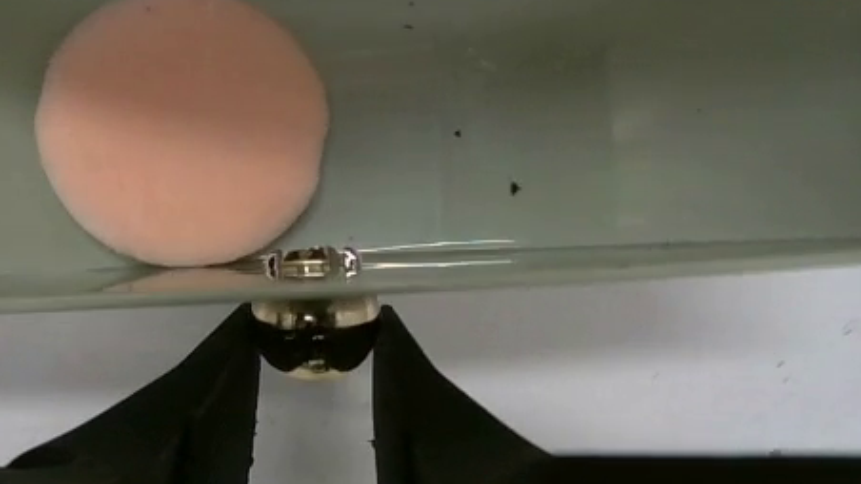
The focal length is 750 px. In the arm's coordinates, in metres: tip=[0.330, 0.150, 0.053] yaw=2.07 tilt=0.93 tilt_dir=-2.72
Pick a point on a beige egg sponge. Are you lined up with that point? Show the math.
Beige egg sponge: pixel (183, 117)
Where the gripper would land, going straight down: (315, 324)
Gap right in the picture ≈ -0.028 m
Gap up in the picture ≈ 0.043 m
Picture right, in the arm's axes = (cos(yaw), sin(yaw)) = (cos(2.07), sin(2.07)) = (-0.479, 0.878)
Picture up, in the arm's axes = (-sin(yaw), cos(yaw)) = (-0.878, -0.479)
Move = gap right × picture right + gap up × picture up = -0.028 × (-0.479, 0.878) + 0.043 × (-0.878, -0.479) = (-0.024, -0.045) m
New position = tip + move = (0.330, 0.150) + (-0.024, -0.045) = (0.306, 0.105) m
Distance to move = √((-0.024)² + (-0.045)²) = 0.051 m
Lined up (within 0.02 m)? 0.051 ≥ 0.02, so no
